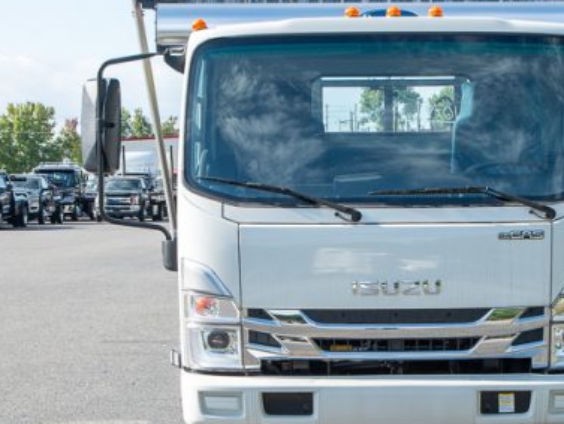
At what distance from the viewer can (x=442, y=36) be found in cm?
672

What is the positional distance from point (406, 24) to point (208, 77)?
3.29 feet

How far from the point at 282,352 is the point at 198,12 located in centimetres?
225

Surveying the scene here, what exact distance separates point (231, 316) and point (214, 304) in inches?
4.0

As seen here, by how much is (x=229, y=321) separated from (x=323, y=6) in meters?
2.23

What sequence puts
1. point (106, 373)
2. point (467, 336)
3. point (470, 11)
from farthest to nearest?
point (106, 373)
point (470, 11)
point (467, 336)

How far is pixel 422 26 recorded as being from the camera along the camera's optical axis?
22.1ft

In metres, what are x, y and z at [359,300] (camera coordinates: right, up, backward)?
(0.36, -0.41, -6.31)

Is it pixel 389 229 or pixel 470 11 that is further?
pixel 470 11

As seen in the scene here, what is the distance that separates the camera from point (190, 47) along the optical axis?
6.88 m

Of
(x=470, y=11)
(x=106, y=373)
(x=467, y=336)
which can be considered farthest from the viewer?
(x=106, y=373)

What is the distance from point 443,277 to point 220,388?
1.16 meters

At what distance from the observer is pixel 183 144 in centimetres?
675

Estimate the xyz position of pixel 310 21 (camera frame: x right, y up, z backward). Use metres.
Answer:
(0.14, 0.93, -6.74)

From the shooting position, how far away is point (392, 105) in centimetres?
680

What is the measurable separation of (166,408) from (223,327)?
12.1ft

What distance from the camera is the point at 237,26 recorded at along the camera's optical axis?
6.81 metres

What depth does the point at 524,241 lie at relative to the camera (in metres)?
6.32

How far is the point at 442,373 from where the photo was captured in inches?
249

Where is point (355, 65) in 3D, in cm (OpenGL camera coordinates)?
(36, 72, -674)

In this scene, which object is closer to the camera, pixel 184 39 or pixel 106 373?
pixel 184 39

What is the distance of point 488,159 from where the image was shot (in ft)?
21.6
